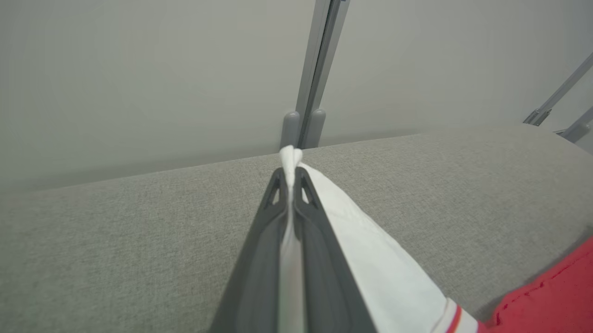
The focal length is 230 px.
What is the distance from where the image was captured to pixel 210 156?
1.695ft

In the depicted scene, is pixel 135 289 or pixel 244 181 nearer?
pixel 135 289

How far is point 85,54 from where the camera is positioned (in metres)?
0.291

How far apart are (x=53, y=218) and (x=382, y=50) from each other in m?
0.523

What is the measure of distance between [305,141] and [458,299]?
0.438 metres

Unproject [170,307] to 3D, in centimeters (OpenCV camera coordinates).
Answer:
(-7.5, 8.7, 13.0)

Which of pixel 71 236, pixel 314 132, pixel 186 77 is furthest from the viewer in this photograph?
pixel 314 132

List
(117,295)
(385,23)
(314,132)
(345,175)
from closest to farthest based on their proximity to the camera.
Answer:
(117,295), (345,175), (385,23), (314,132)

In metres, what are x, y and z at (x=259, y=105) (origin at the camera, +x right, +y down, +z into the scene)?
(-0.075, -0.115, 0.457)

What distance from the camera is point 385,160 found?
272 millimetres

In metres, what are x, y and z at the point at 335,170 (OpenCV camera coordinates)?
(0.042, 0.010, 0.244)

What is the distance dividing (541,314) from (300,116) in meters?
0.455

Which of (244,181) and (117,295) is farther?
(244,181)

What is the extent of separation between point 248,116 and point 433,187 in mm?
358

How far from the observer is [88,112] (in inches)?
13.17

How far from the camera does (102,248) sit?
0.150 metres

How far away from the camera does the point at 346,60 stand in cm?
43.5

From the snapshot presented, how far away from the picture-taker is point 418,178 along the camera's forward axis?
25.0 centimetres

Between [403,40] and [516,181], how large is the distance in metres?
0.317

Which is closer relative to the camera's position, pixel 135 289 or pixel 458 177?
pixel 135 289

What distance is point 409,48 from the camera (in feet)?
1.483

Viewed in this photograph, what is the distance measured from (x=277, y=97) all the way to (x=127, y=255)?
0.371 metres

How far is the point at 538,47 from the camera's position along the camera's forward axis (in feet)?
1.837
